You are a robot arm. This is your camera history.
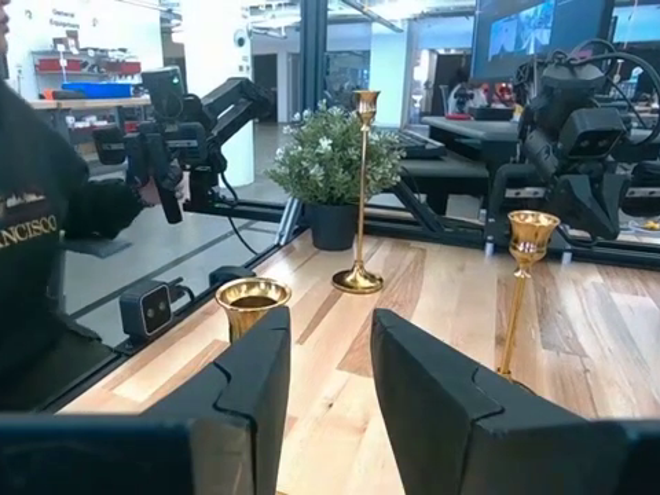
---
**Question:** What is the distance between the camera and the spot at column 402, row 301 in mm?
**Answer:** 547 millimetres

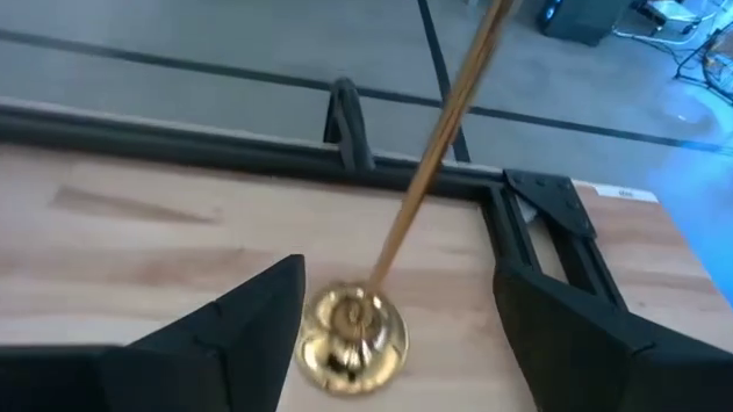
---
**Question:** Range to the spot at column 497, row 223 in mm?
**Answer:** 283 millimetres

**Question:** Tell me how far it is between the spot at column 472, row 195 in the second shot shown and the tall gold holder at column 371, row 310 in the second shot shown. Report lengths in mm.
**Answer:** 131 millimetres

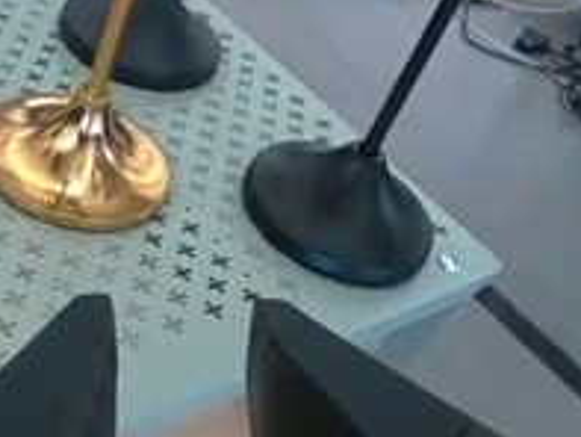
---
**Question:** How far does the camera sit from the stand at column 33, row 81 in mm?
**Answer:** 341 millimetres

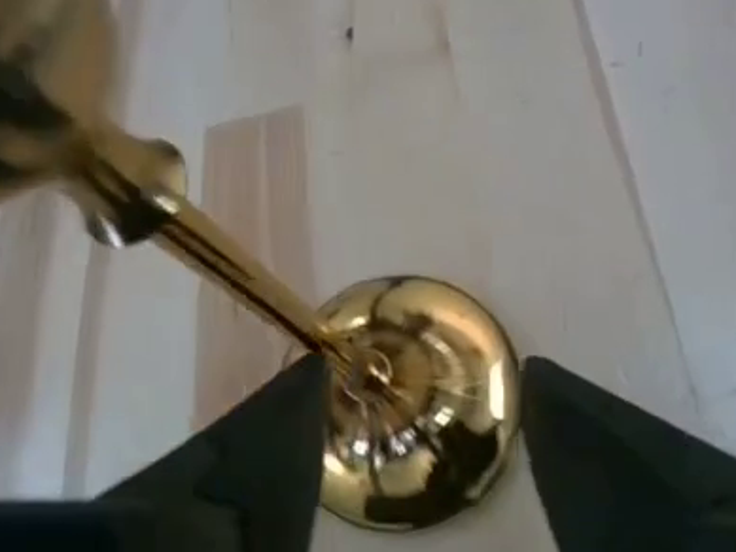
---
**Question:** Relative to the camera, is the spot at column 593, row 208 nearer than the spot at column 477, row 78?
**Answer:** yes

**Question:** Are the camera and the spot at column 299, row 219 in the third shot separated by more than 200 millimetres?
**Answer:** yes

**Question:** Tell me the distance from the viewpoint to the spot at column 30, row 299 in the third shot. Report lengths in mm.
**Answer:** 261 millimetres

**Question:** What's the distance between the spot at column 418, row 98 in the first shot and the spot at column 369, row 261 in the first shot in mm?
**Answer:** 3524 millimetres

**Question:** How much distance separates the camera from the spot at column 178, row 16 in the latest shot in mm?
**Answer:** 243 millimetres

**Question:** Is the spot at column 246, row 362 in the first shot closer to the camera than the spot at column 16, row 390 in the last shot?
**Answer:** yes

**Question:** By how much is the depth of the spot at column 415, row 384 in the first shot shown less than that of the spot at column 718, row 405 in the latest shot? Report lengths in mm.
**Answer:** 63 millimetres

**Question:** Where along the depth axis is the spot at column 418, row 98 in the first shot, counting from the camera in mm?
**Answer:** 3878 millimetres

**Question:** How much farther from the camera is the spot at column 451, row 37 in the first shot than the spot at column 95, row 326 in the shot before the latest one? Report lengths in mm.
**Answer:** 3580 millimetres

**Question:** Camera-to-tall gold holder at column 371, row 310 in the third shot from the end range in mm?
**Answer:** 226 millimetres

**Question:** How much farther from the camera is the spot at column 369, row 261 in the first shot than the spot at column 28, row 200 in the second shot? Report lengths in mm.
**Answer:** 437 millimetres

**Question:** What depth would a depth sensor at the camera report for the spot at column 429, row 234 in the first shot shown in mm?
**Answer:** 755 millimetres

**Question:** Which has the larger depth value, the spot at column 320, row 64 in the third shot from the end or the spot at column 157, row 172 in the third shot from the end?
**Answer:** the spot at column 320, row 64 in the third shot from the end

